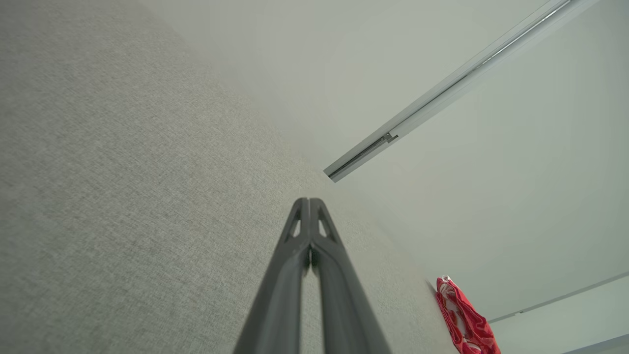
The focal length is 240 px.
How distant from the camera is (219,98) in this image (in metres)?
0.34

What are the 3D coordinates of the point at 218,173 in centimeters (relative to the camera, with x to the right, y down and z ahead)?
(-9.6, -1.5, 24.4)

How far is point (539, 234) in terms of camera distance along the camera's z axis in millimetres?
859

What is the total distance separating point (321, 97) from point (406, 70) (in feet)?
0.80

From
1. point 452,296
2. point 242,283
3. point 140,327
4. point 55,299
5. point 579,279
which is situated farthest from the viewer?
point 579,279

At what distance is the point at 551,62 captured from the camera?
0.59 metres

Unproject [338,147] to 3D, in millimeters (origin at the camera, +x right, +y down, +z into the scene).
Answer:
(79, -131, 791)

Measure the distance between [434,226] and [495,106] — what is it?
0.45 meters

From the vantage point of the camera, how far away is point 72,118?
16.7cm

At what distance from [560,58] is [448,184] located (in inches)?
17.03

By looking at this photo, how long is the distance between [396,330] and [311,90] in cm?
61.7

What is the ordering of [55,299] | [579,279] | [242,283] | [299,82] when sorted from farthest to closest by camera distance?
1. [579,279]
2. [299,82]
3. [242,283]
4. [55,299]

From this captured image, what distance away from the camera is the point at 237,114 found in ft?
1.13

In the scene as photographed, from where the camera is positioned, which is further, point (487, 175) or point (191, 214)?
point (487, 175)

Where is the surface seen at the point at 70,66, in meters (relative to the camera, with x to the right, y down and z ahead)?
(-0.201, -0.100, 0.187)

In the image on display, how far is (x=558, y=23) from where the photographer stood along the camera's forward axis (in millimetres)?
545

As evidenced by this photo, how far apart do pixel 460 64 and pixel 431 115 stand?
146 millimetres

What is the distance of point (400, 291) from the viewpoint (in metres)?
0.41

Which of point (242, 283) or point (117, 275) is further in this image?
point (242, 283)

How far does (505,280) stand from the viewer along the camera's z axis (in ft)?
3.29

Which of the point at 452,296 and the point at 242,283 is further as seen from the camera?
the point at 452,296

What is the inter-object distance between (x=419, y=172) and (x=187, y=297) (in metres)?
0.78

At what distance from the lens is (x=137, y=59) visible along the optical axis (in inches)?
10.03
